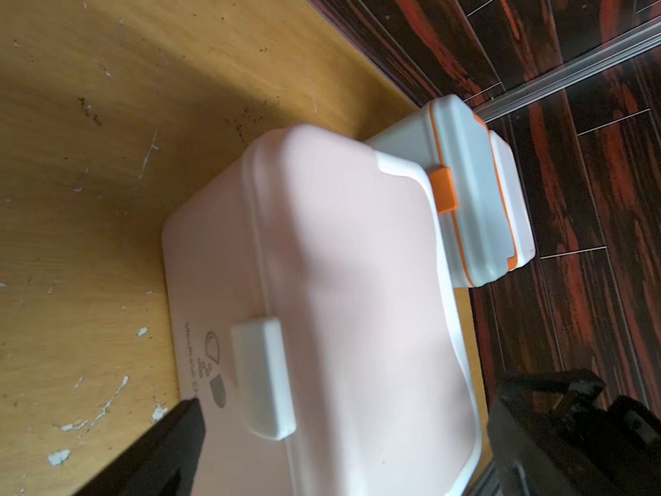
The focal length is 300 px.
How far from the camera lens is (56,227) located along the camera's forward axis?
0.627 ft

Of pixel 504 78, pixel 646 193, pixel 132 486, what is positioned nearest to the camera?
pixel 132 486

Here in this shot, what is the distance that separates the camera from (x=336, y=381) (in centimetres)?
12.9

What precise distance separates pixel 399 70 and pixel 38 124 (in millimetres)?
574

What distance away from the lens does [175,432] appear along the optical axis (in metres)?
0.085

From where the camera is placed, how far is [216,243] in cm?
17.1

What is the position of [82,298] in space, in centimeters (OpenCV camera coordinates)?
(-15.4, 3.0, 19.4)

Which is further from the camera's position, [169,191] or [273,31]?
[273,31]

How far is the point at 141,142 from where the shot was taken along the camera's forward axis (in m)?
0.236

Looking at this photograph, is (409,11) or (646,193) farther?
(646,193)

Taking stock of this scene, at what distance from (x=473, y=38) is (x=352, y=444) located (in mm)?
643

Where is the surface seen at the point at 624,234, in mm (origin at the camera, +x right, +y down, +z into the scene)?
(551, -24, 547)

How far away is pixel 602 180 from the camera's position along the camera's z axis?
1.885ft

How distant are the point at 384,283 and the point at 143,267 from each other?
0.173 meters

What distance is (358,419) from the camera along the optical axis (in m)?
0.132

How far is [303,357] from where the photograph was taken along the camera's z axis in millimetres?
131

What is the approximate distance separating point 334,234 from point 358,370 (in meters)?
0.059

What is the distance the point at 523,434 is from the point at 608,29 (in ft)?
2.575

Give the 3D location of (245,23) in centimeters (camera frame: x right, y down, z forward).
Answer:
(-9.4, -23.5, 33.8)

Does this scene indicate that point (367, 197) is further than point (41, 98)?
No

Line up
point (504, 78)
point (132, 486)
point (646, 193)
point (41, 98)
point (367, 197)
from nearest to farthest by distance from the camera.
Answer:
point (132, 486) → point (367, 197) → point (41, 98) → point (646, 193) → point (504, 78)

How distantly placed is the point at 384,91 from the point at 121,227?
0.496 m

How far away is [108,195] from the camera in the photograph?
0.702ft
